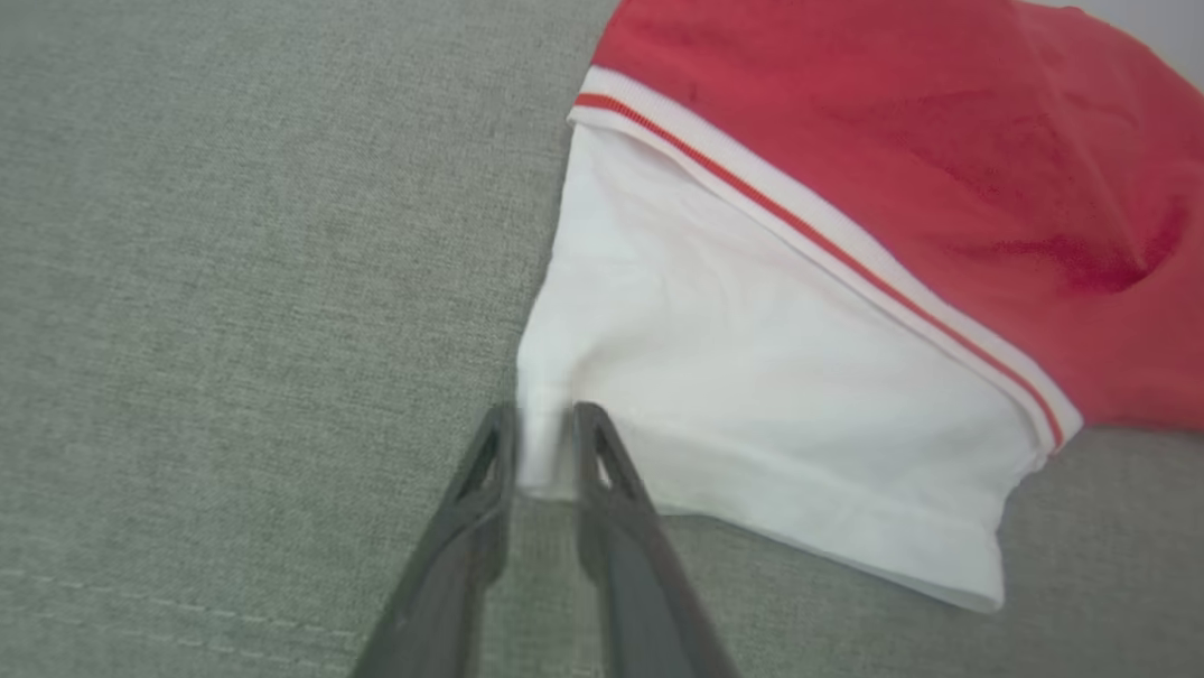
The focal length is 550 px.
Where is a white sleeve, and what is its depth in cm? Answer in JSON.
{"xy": [772, 360], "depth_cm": 14.2}
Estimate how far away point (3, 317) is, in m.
0.122
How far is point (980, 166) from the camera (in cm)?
16.3
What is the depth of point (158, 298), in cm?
13.1
